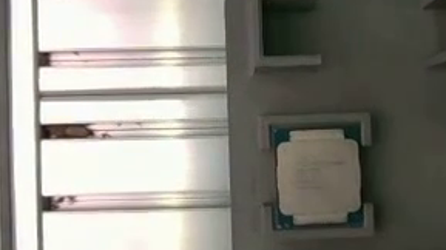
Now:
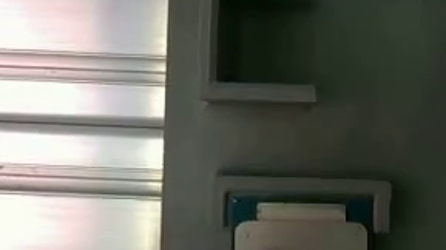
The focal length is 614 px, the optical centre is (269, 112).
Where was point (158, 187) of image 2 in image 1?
[222, 128]
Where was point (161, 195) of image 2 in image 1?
[227, 132]
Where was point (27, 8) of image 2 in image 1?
[133, 21]
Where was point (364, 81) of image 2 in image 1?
[350, 53]
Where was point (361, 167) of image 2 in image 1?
[352, 107]
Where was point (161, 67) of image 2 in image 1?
[221, 52]
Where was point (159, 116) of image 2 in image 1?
[221, 84]
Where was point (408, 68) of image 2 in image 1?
[377, 43]
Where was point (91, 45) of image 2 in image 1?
[173, 42]
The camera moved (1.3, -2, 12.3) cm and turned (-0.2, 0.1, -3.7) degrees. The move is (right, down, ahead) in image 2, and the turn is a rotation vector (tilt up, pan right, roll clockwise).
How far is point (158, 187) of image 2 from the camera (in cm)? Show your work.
In image 1: (222, 128)
Lens distortion: small
Corrected for the turn = (222, 128) rotated by (0.2, -0.1, 3.7) degrees = (220, 123)
Disparity in y = 123 − 187 = -64 px
Pixels from centre = 123 − 112 = 11 px
Depth = (focal length × move down − pixels from centre × move ahead) ÷ disparity = (614 × (-2) − 11 × 12.3) ÷ (-64) = (-1228 − 135.3) ÷ (-64) = -1363.3 ÷ (-64) = 21.3 cm
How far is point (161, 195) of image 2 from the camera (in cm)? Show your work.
In image 1: (227, 132)
Lens distortion: small
Corrected for the turn = (227, 132) rotated by (0.2, -0.1, 3.7) degrees = (225, 127)
Disparity in y = 127 − 195 = -68 px
Pixels from centre = 127 − 112 = 15 px
Depth = (focal length × move down − pixels from centre × move ahead) ÷ disparity = (614 × (-2) − 15 × 12.3) ÷ (-68) = (-1228 − 184.5) ÷ (-68) = -1412.5 ÷ (-68) = 20.8 cm
